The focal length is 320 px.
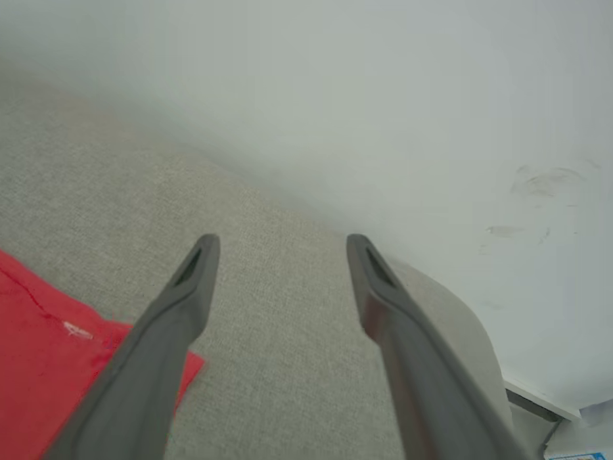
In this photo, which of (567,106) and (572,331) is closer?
(567,106)

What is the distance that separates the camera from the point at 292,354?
0.810 feet

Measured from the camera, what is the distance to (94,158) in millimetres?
281

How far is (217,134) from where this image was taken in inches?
20.73

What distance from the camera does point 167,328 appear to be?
74 millimetres

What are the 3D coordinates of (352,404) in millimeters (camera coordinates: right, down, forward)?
(34, 131, 247)

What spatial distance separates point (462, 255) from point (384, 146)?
0.24 m

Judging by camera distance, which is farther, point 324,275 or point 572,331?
point 572,331

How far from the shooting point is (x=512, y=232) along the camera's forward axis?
0.52 meters

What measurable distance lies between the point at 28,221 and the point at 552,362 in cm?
88.6

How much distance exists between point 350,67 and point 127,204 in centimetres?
32.3

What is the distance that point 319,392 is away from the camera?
23.9cm

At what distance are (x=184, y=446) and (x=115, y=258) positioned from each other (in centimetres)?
13.4

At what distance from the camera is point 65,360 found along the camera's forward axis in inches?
6.84

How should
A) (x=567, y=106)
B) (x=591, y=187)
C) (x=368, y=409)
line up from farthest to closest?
(x=591, y=187), (x=567, y=106), (x=368, y=409)

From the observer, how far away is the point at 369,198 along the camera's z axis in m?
0.54

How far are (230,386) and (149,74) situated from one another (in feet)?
1.60

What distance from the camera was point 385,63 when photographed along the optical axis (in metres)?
0.41

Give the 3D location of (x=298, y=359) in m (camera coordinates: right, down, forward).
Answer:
(-0.006, 0.098, 0.247)

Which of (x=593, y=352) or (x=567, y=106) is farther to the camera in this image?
(x=593, y=352)

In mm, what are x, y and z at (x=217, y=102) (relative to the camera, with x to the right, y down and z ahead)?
(-139, -200, 492)

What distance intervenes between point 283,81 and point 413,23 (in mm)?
176

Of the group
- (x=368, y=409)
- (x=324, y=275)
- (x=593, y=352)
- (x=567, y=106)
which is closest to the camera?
(x=368, y=409)
